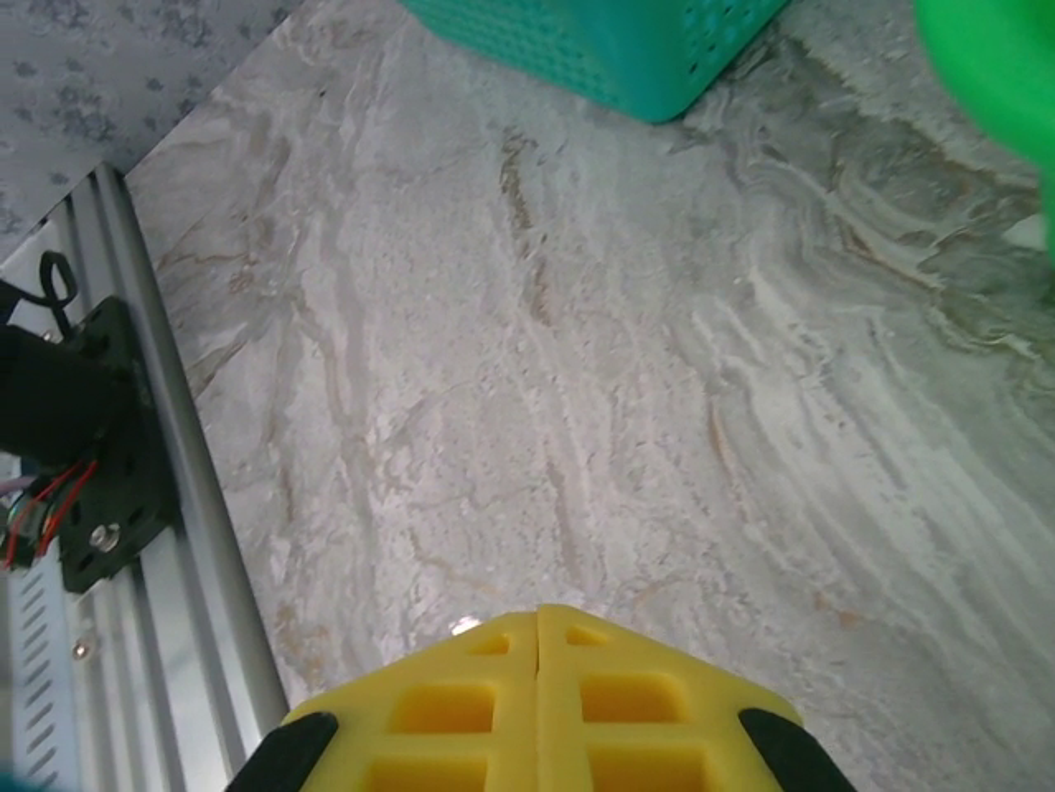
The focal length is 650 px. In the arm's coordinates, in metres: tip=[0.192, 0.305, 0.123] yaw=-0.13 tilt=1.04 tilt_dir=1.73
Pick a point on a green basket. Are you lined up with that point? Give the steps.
Green basket: pixel (991, 48)
Going straight down, the gripper lands at: (704, 700)
Offset right in the image ≈ 0.087 m
Offset up in the image ≈ 0.092 m
Image right, in the arm's axes = (cos(yaw), sin(yaw)) = (cos(-0.13), sin(-0.13)) = (0.992, -0.130)
Image up, in the arm's axes = (-sin(yaw), cos(yaw)) = (0.130, 0.992)
Move = offset right × image right + offset up × image up = 0.087 × (0.992, -0.130) + 0.092 × (0.130, 0.992) = (0.098, 0.080) m
New position = tip + move = (0.192, 0.305) + (0.098, 0.080) = (0.290, 0.385) m
Distance to move = √(0.098² + 0.080²) = 0.127 m
Lined up (within 0.02 m)? 0.127 ≥ 0.02, so no
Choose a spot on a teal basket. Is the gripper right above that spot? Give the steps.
Teal basket: pixel (643, 58)
Going straight down, the gripper lands at: (704, 700)
Offset right in the image ≈ 0.021 m, ignoring height (the point only appears left of the landing spot because of the viewpoint)
Offset up in the image ≈ 0.205 m
Image right, in the arm's axes = (cos(yaw), sin(yaw)) = (cos(-0.13), sin(-0.13)) = (0.992, -0.130)
Image up, in the arm's axes = (-sin(yaw), cos(yaw)) = (0.130, 0.992)
Move = offset right × image right + offset up × image up = 0.021 × (0.992, -0.130) + 0.205 × (0.130, 0.992) = (0.047, 0.201) m
New position = tip + move = (0.192, 0.305) + (0.047, 0.201) = (0.239, 0.506) m
Distance to move = √(0.047² + 0.201²) = 0.206 m
Lined up (within 0.02 m)? 0.206 ≥ 0.02, so no
